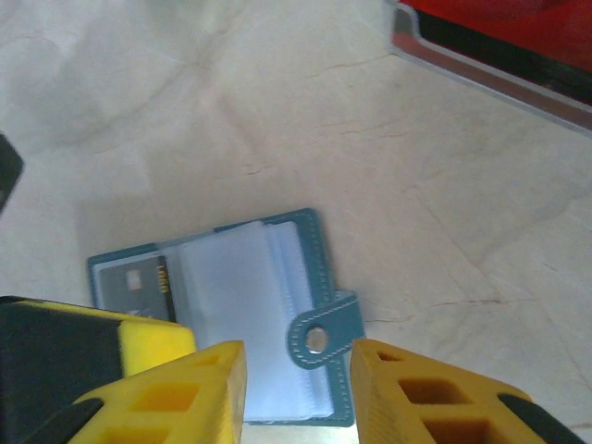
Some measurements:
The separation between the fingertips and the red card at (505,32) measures 12.7 centimetres.
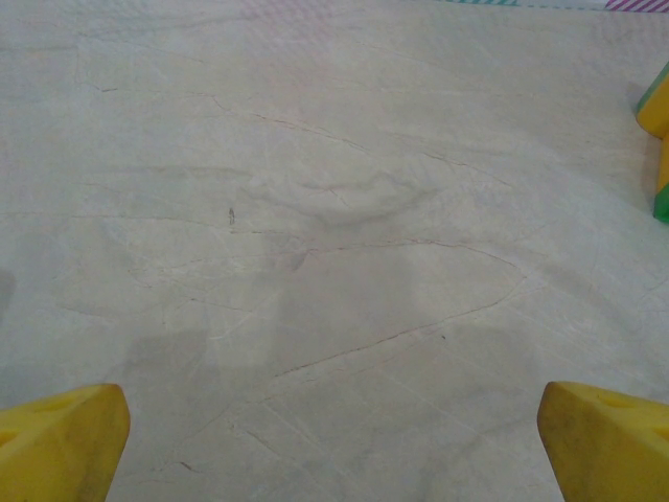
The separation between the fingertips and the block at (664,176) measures 23.7 centimetres.
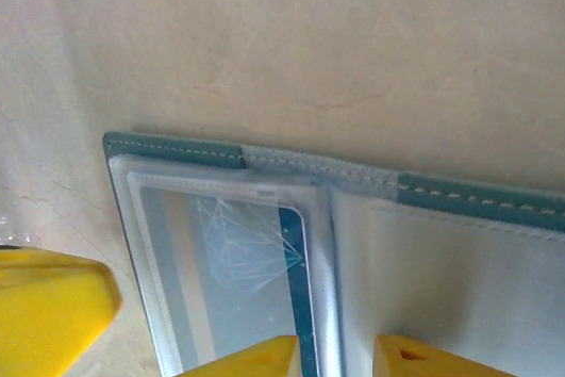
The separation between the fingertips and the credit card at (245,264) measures 4.0 centimetres.
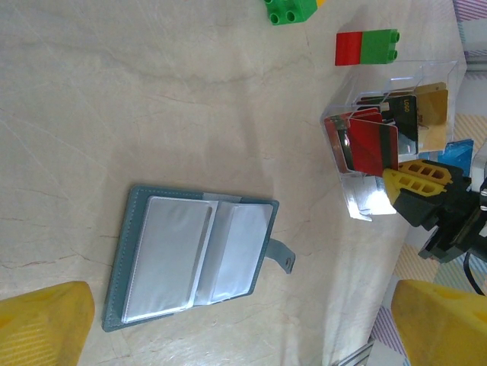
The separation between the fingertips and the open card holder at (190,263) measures 15.3 centimetres.
